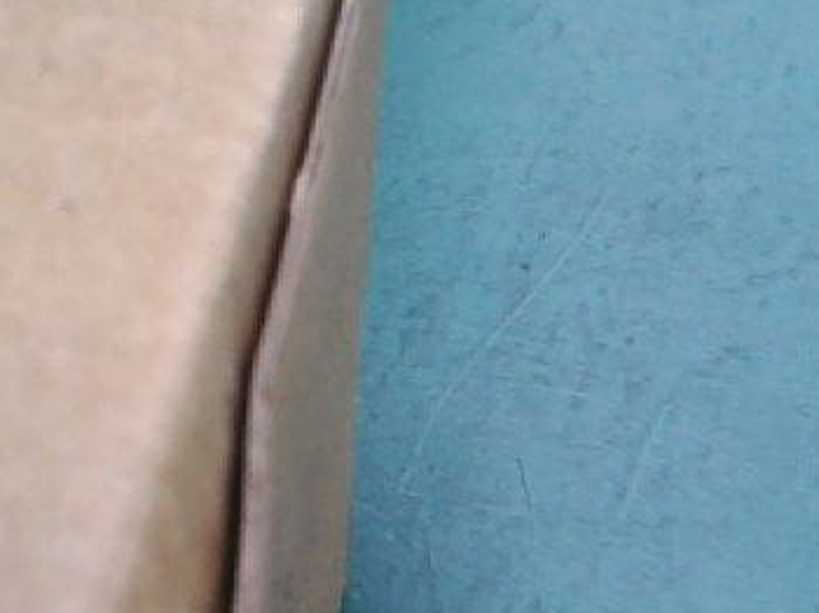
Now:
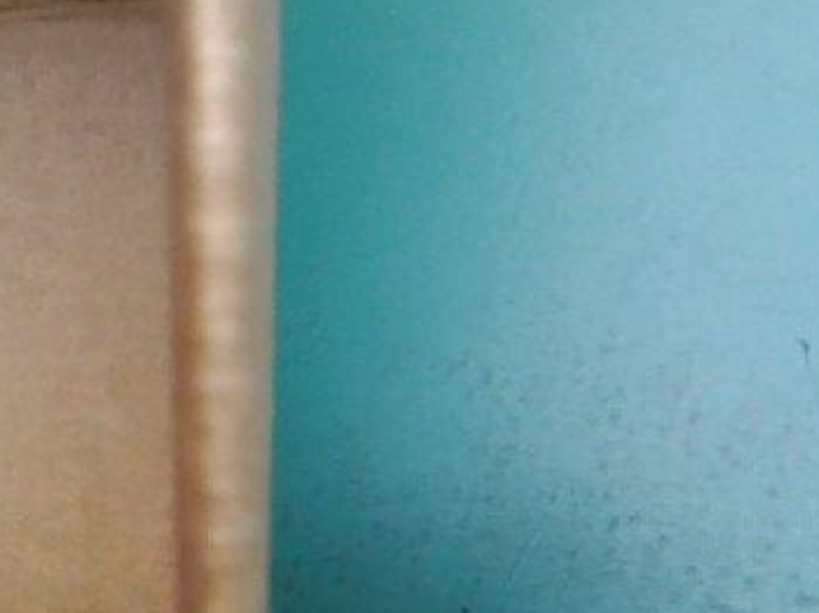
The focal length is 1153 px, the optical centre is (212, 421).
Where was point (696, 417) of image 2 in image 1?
[792, 70]
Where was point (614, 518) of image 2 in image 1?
[700, 169]
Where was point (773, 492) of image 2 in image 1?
out of view
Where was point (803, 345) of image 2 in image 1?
out of view
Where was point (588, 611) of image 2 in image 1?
[669, 264]
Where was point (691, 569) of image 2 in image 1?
[786, 220]
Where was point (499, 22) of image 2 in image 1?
out of view
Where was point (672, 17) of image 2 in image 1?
out of view
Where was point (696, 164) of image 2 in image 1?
out of view
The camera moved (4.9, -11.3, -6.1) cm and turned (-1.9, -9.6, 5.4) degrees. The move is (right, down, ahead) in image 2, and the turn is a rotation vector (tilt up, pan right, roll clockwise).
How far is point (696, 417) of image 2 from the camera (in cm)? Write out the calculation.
Match in image 1: (792, 70)
Lens distortion: small
With the camera's turn undone = (792, 70) rotated by (1.9, 9.6, -5.4) degrees = (1024, -82)
Shift in y = -82 - 417 = -499 px
Pixels from centre = -82 - 421 = -503 px
Depth = (focal length * move down - pixels from centre * move ahead) / shift = (1153 * (-11.3) - (-503) * (-6.1)) / (-499) = (-13028.9 - 3068.3) / (-499) = -16097.2 / (-499) = 32.3 cm
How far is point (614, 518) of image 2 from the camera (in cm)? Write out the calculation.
Match in image 1: (700, 169)
Lens distortion: small
With the camera's turn undone = (700, 169) rotated by (1.9, 9.6, -5.4) degrees = (922, 45)
Shift in y = 45 - 518 = -473 px
Pixels from centre = 45 - 421 = -376 px
Depth = (focal length * move down - pixels from centre * move ahead) / shift = (1153 * (-11.3) - (-376) * (-6.1)) / (-473) = (-13028.9 - 2293.6) / (-473) = -15322.5 / (-473) = 32.4 cm
